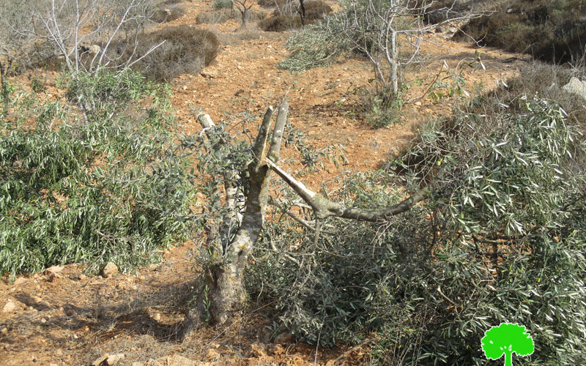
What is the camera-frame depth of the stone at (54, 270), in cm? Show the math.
Edge pixels: (44, 270), (64, 268)
Actual size across the view ≈ 20.0 cm
Apparent size = √((64 - 44)² + (270 - 268)²) = 20 px
Focal length ≈ 480 px
Depth = focal length × actual size / apparent size = 480 × 20.0 / 20 = 480.0 cm
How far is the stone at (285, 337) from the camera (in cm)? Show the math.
Edge pixels: (274, 337), (293, 339)
Actual size across the view ≈ 12.8 cm
Apparent size = √((293 - 274)² + (339 - 337)²) = 19 px
Depth = focal length × actual size / apparent size = 480 × 12.8 / 19 = 323.4 cm
